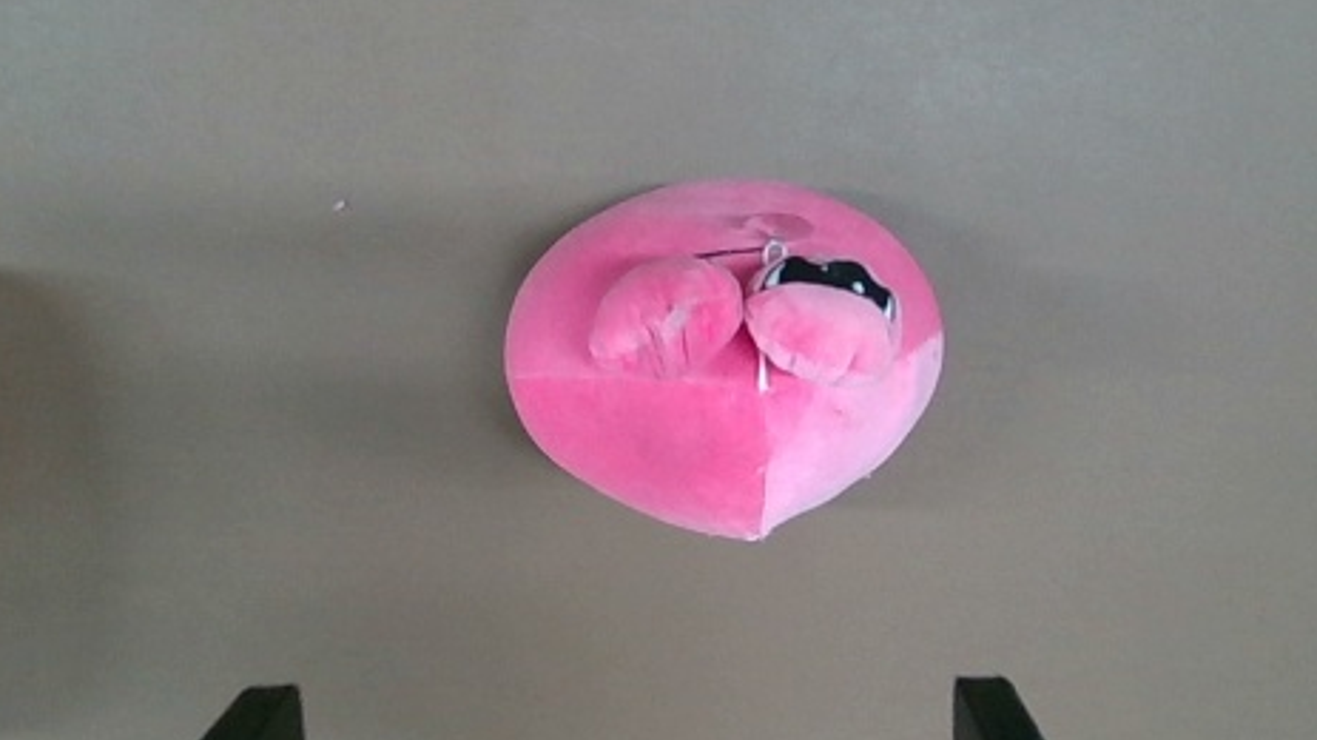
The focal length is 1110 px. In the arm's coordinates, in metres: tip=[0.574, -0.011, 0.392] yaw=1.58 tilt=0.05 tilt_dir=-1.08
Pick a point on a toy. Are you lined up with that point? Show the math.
Toy: pixel (726, 345)
Where the gripper would land: (698, 370)
Gap right in the image: about 0.011 m
Gap up in the image: about 0.009 m
Image right, in the arm's axes = (cos(yaw), sin(yaw)) = (cos(1.58), sin(1.58)) = (-0.009, 1.000)
Image up, in the arm's axes = (-sin(yaw), cos(yaw)) = (-1.000, -0.009)
Move = gap right * image right + gap up * image up = 0.011 * (-0.009, 1.000) + 0.009 * (-1.000, -0.009) = (-0.009, 0.011) m
Target = tip + move = (0.574, -0.011) + (-0.009, 0.011) = (0.565, 0.000) m
Distance to move = sqrt((-0.009)^2 + 0.011^2) = 0.014 m
Lined up (within 0.02 m)? 0.014 < 0.02, so yes
